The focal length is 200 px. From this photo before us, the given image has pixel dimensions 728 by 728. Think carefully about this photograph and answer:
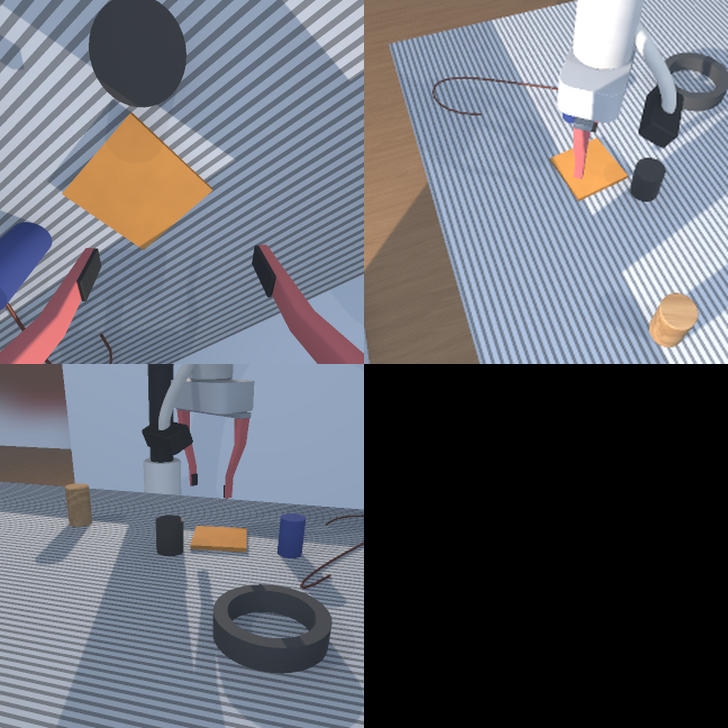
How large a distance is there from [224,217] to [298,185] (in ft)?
0.192

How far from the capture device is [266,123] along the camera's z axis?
13.1 centimetres

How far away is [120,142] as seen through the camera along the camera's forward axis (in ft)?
0.409

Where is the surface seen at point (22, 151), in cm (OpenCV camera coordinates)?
(-10.3, -2.0, 13.0)

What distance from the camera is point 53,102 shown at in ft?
0.390

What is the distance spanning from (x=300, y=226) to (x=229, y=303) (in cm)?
10.5

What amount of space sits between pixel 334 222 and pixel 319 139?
0.075 m

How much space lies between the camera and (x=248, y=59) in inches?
4.55

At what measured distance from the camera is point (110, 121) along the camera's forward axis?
125 mm

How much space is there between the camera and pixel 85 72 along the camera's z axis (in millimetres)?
114

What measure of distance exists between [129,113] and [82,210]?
80 mm

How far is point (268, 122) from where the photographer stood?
5.15 inches

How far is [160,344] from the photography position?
0.737 feet

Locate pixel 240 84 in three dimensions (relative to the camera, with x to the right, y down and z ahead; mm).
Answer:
(35, -58, 121)

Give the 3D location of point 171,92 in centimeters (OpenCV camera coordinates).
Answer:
(-0.4, -3.6, 8.1)

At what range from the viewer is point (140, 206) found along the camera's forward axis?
0.144m

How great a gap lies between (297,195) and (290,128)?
0.053 meters
